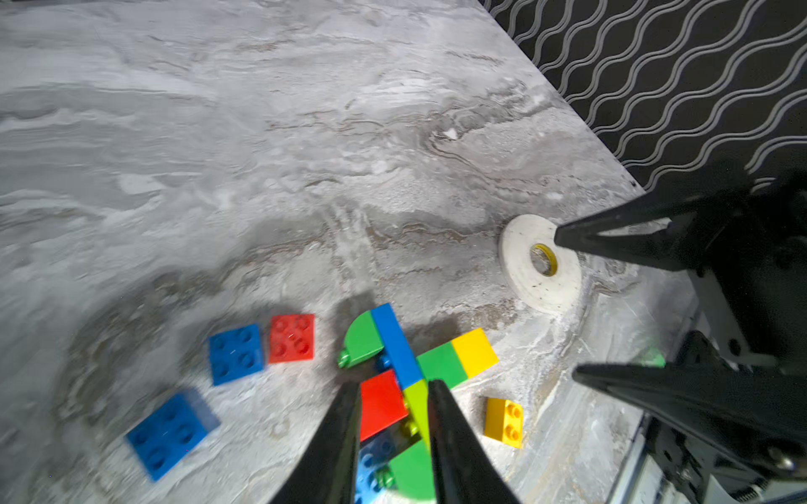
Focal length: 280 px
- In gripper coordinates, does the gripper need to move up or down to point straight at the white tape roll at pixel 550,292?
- down
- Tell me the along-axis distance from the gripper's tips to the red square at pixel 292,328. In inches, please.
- 3.9 in
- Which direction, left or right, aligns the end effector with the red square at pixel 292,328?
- left
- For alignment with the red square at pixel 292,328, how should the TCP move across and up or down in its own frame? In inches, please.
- 3.1 in left, then 2.6 in down
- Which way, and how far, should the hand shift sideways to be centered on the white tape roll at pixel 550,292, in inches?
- 7.3 in right
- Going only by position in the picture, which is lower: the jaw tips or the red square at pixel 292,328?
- the jaw tips
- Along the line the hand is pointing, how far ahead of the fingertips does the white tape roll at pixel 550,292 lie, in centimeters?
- 21.4 cm
